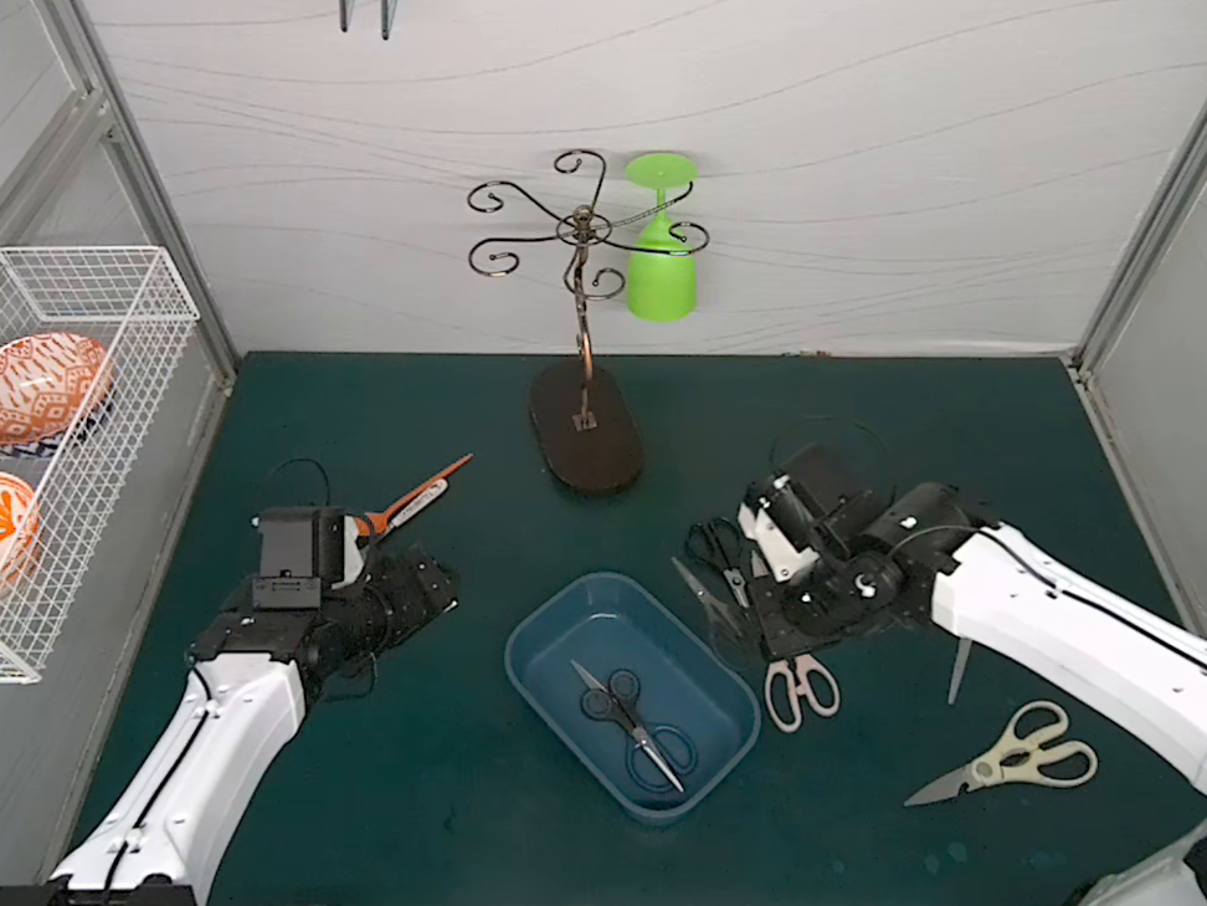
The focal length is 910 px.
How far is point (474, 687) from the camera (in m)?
0.86
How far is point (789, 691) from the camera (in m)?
0.93
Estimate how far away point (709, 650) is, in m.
0.90
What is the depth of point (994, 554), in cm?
55.3
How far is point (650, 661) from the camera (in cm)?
95.3
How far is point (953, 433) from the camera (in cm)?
115.3
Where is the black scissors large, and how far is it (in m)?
(642, 742), 0.883 m
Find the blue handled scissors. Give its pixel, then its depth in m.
(660, 759), 0.871 m
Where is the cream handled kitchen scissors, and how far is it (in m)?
(944, 788), 0.866 m
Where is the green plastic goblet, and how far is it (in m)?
(660, 269), 1.007 m
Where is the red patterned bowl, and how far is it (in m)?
(22, 395), 0.739 m
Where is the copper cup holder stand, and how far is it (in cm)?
(586, 421), 114.7 cm
